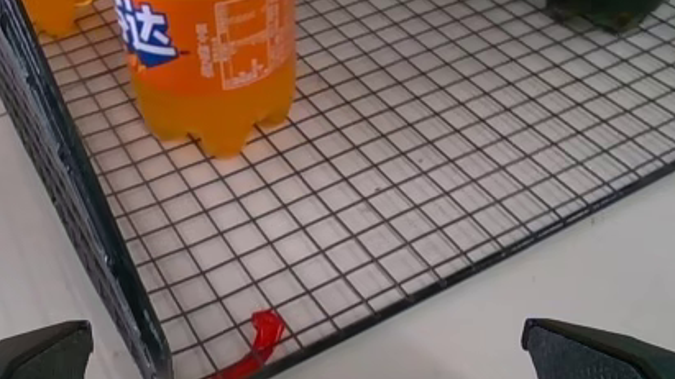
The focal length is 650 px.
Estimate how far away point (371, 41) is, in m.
0.29
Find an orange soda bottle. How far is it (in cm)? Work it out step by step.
Pixel: (199, 12)
Edges: (117, 18), (294, 18)
Apparent span = 294 - 117 = 177 px
True span ≈ 5.9 cm
Distance = focal length * true span / apparent span = 650 * 5.9 / 177 = 21.7 cm
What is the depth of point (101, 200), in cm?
11.2
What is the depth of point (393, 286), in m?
0.20
